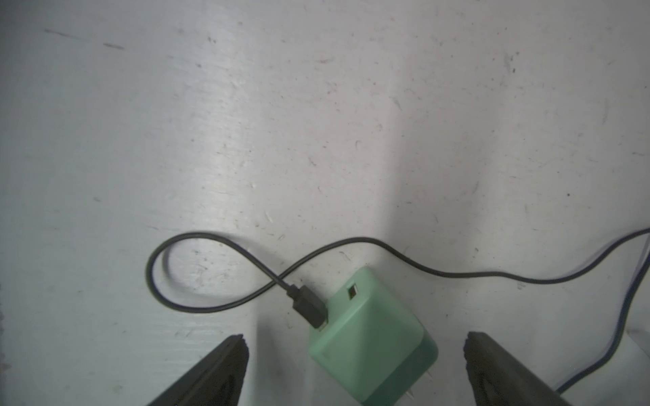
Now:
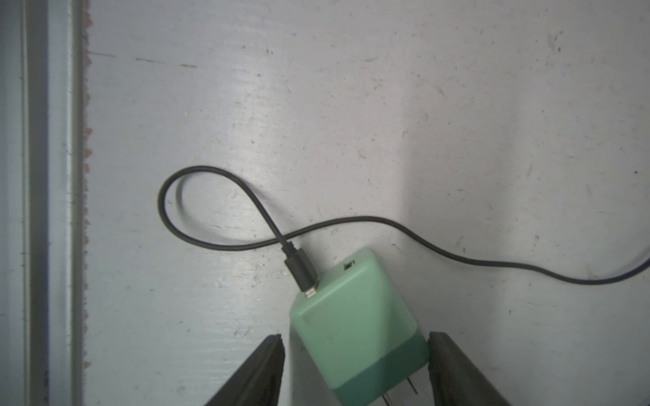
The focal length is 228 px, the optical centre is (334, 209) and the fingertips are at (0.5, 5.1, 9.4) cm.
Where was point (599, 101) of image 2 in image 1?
[544, 125]
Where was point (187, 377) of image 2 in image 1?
[124, 377]
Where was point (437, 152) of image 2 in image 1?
[389, 164]
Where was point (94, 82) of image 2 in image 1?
out of view
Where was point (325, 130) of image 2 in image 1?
[274, 133]
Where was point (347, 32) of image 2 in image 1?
[300, 28]
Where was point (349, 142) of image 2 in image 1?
[300, 148]
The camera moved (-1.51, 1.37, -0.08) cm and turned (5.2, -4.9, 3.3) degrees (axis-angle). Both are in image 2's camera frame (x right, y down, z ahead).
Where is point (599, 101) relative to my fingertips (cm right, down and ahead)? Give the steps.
Same point in image 1: (544, 125)
Lens distortion: small
With the camera's turn undone = (544, 125) rotated by (-5.2, 4.9, -3.3) degrees = (570, 129)
Disparity in x = 570 - 599 = -29 px
Pixels from centre = 570 - 334 = 236 px
Depth = (focal length × move right - pixels from centre × move ahead) / disparity = (228 × (-1.51) - 236 × (-0.08)) / (-29) = (-344.28 - (-18.88)) / (-29) = -325.4 / (-29) = 11.2 cm
Right of the camera ≈ 13.0 cm
Down from the camera ≈ -5.0 cm
Offset = (right, down, depth) - fingertips = (13.0, -5.0, 11.2) - (0.5, 5.1, 9.4) = (12.5, -10.1, 1.8) cm
Would the fingertips close on that exact spot? no
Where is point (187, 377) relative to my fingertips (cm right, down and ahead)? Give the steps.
Same point in image 1: (124, 377)
Lens distortion: small
With the camera's turn undone = (124, 377) rotated by (-5.2, 4.9, -3.3) degrees = (154, 409)
Disparity in x = 154 - 187 = -33 px
Pixels from centre = 154 - 334 = -180 px
Depth = (focal length × move right - pixels from centre × move ahead) / disparity = (228 × (-1.51) - (-180) × (-0.08)) / (-33) = (-344.28 - 14.4) / (-33) = -358.68 / (-33) = 10.9 cm
Right of the camera ≈ -7.2 cm
Down from the camera ≈ 7.6 cm
Offset = (right, down, depth) - fingertips = (-7.2, 7.6, 10.9) - (0.5, 5.1, 9.4) = (-7.7, 2.5, 1.5) cm
Would the fingertips close on that exact spot? no
